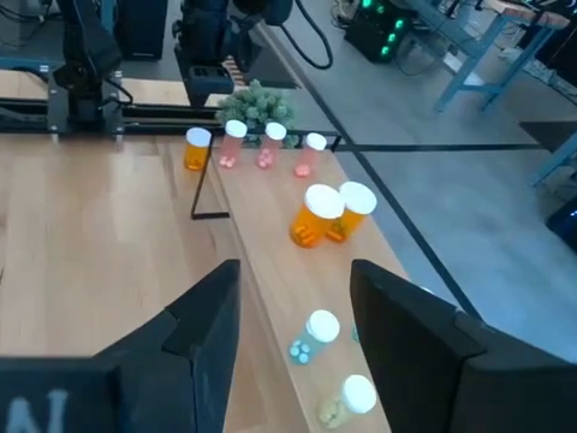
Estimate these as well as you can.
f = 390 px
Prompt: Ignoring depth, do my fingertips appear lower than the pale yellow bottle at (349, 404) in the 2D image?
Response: no

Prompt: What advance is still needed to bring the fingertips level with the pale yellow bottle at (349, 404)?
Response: 13 cm

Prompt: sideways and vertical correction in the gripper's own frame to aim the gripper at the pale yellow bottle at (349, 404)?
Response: right: 6 cm / down: 19 cm

